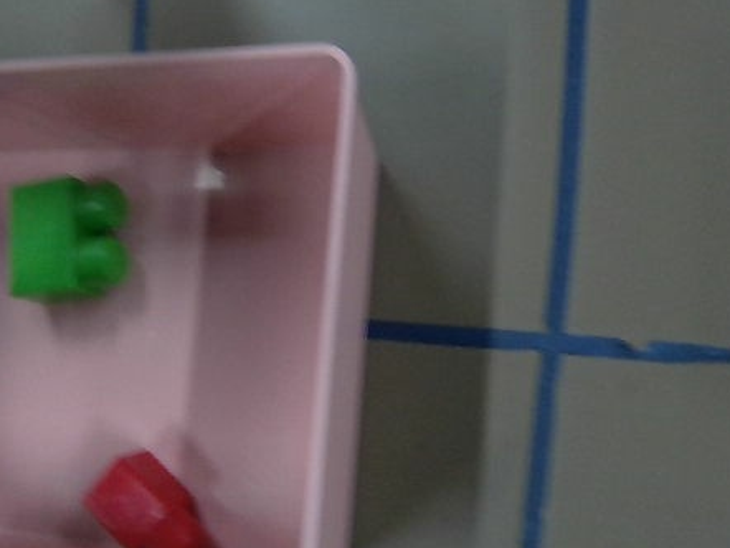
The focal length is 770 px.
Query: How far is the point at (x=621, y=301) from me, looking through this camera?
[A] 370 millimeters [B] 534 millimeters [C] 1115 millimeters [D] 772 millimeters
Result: A
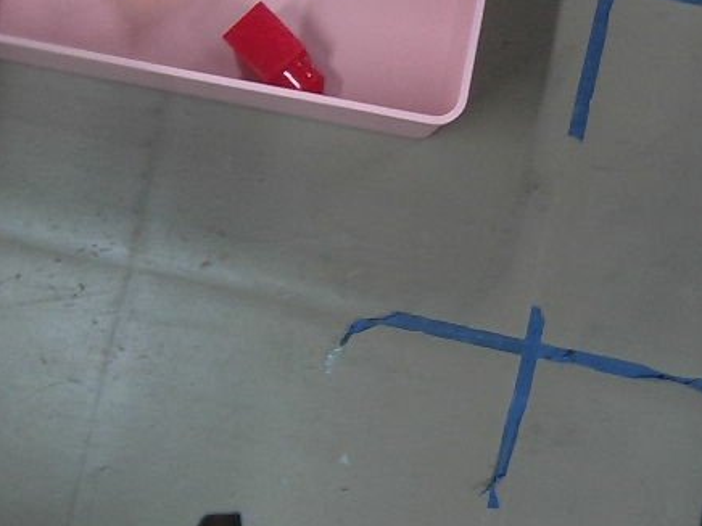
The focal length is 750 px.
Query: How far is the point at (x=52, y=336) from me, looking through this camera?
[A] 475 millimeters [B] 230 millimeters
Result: A
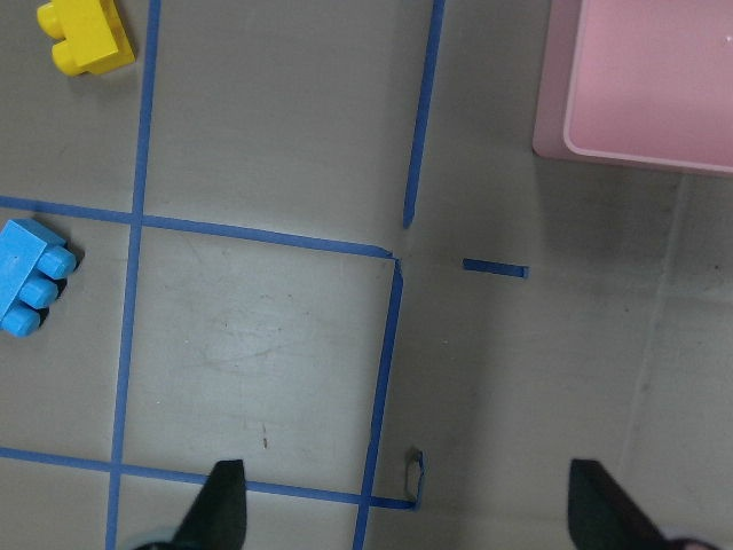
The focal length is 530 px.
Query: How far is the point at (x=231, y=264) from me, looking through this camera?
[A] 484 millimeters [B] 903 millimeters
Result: A
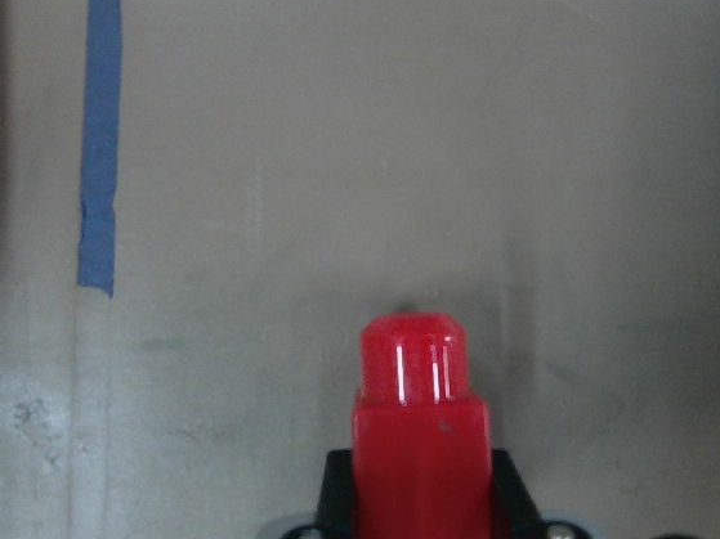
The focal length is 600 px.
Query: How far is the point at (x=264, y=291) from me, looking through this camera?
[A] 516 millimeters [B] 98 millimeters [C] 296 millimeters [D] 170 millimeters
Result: D
